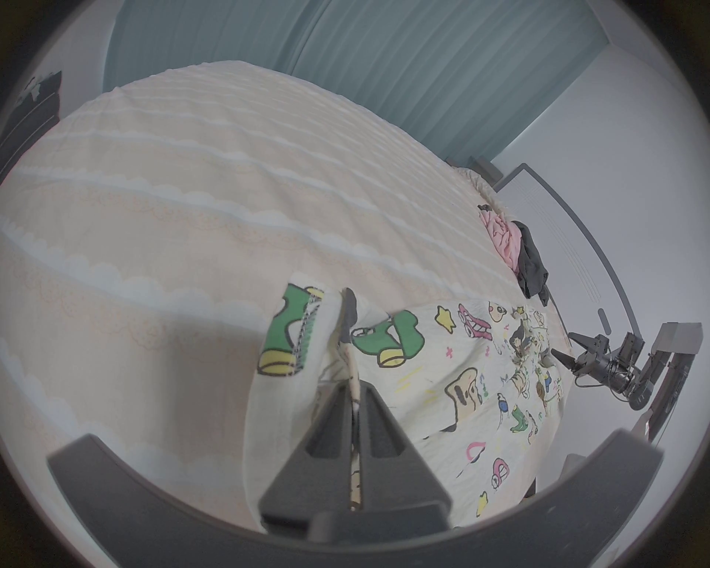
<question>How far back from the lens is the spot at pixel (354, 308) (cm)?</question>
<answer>~10.4 cm</answer>
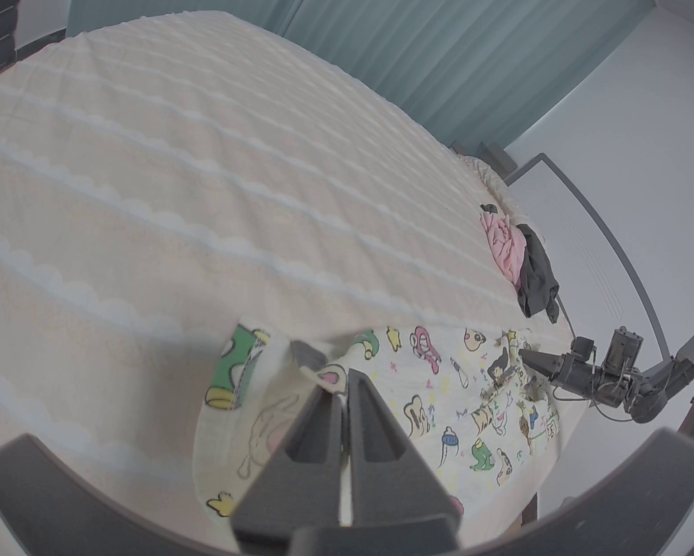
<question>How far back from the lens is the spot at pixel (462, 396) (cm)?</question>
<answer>~20.2 cm</answer>
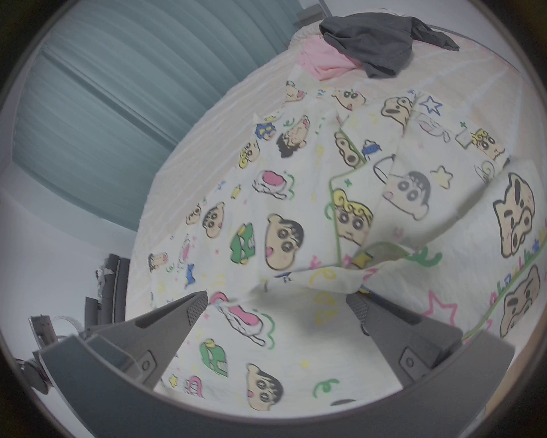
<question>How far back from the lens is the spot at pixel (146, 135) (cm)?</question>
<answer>~98.8 cm</answer>
